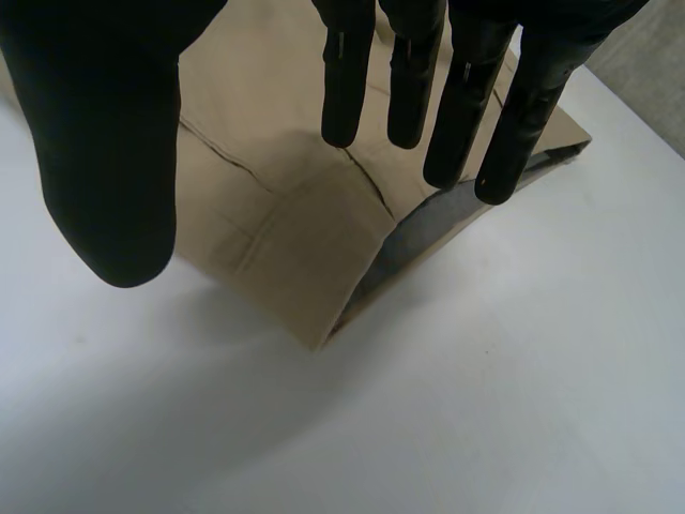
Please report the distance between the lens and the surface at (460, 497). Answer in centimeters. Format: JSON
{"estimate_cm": 16.2}
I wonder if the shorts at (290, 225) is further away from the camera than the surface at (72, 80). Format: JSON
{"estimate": true}
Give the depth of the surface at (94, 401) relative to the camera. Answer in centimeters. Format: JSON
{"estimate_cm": 13.5}
